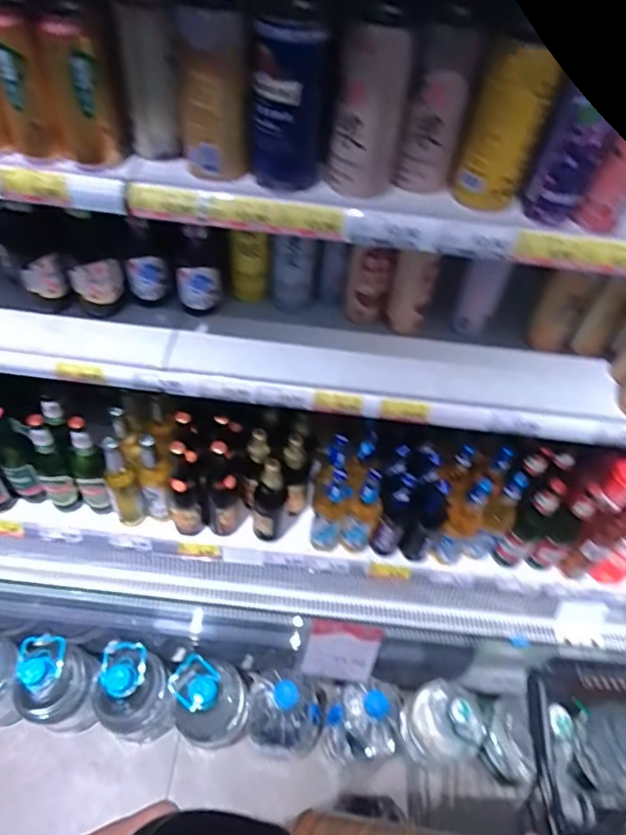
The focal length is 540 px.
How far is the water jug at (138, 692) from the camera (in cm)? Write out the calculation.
Opposite edges: (133, 642), (134, 742)
Actual span ≈ 23.0 cm
Span in pixels = √((134 - 133)² + (742 - 642)²) = 100 px
Depth = focal length × actual span / span in pixels = 540 × 23.0 / 100 = 124.2 cm
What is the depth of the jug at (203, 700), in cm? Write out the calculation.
Opposite edges: (199, 654), (199, 747)
Actual span ≈ 21.4 cm
Span in pixels = 747 - 654 = 93 px
Depth = focal length × actual span / span in pixels = 540 × 21.4 / 93 = 124.3 cm
